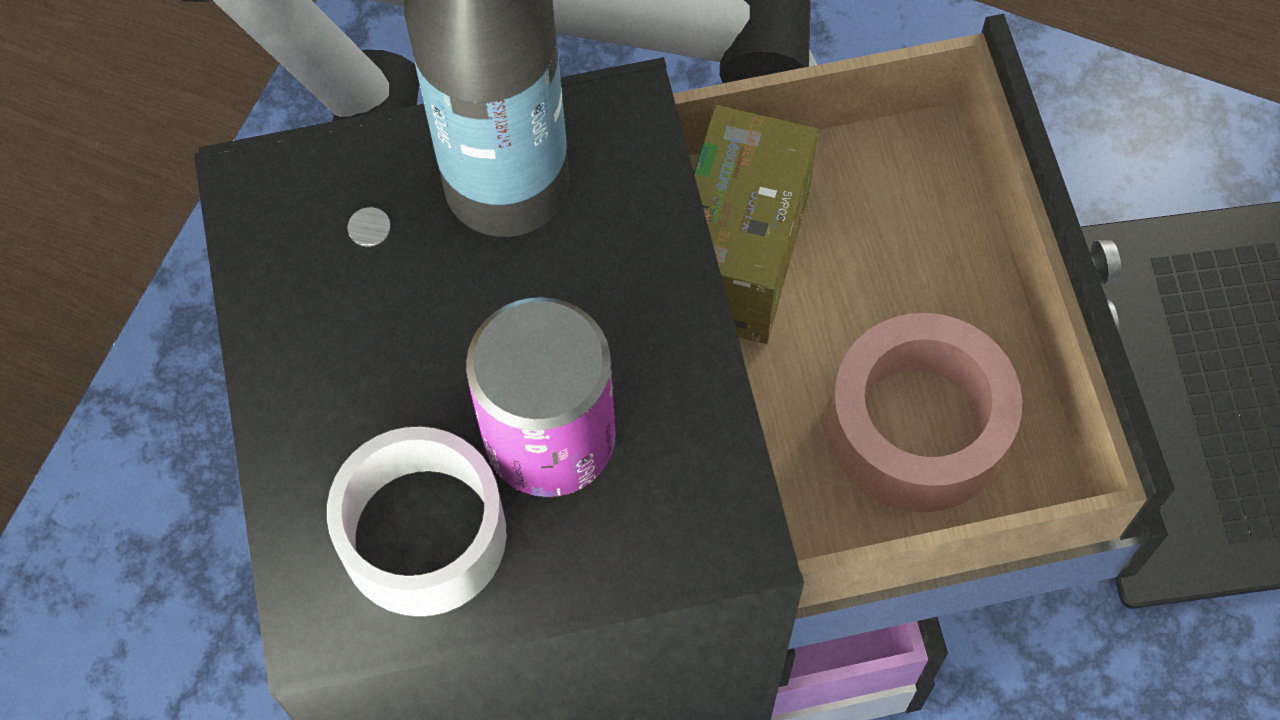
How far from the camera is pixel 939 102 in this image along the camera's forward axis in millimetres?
1223

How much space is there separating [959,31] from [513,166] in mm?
815

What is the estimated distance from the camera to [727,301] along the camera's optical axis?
42.07 inches

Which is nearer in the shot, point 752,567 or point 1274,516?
point 752,567

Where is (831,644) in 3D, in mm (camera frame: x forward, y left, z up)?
(1372, -144, -213)

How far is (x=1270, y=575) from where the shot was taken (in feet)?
4.873

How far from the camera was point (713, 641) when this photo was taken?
107.2 cm

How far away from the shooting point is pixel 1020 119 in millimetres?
1130

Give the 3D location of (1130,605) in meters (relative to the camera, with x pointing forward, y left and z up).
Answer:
(1.479, -0.396, -0.198)

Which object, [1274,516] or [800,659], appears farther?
[1274,516]

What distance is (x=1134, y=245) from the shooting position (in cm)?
160.7

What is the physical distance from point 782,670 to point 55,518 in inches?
26.86

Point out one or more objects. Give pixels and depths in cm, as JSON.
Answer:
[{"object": "can", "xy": [543, 395], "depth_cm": 92.7}]

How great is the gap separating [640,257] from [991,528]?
256 mm

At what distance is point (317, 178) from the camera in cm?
110.5

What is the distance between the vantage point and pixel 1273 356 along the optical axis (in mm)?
1562

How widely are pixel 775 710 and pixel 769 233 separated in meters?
0.411

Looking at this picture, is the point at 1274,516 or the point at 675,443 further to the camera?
the point at 1274,516
